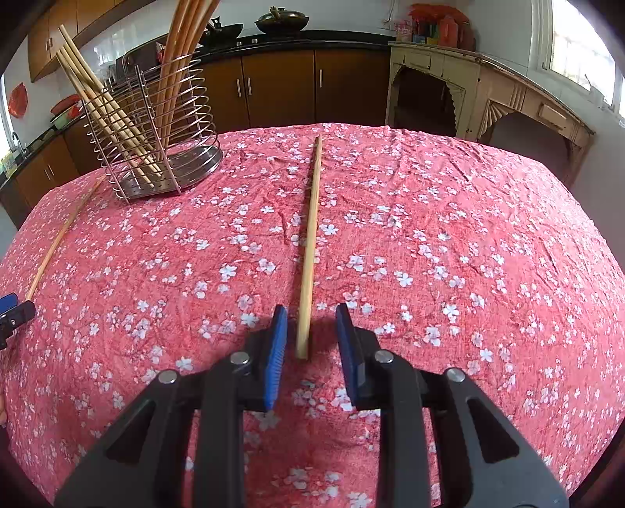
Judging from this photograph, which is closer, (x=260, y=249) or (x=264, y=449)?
(x=264, y=449)

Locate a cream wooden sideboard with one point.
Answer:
(488, 94)

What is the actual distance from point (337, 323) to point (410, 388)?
5.4 centimetres

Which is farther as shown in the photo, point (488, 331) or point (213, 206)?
point (213, 206)

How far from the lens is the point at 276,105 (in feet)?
3.632

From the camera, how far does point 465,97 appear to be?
44.9 centimetres

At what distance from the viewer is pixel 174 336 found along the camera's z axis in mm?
118

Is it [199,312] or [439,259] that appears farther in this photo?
[439,259]

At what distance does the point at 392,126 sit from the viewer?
1.120m

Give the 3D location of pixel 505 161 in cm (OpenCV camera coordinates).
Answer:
(32.5, -15.6, 28.1)

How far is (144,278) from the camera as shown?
14.4 cm

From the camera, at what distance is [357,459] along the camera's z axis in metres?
0.079

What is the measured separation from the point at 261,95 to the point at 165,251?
4.052ft

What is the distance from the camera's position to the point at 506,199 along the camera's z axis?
0.682 feet

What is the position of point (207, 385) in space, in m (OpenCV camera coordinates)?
(-0.033, 0.041, 0.062)

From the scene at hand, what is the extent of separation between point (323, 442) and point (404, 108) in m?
1.228

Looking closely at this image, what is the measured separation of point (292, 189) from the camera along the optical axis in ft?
0.668

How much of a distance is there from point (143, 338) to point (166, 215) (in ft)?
0.389
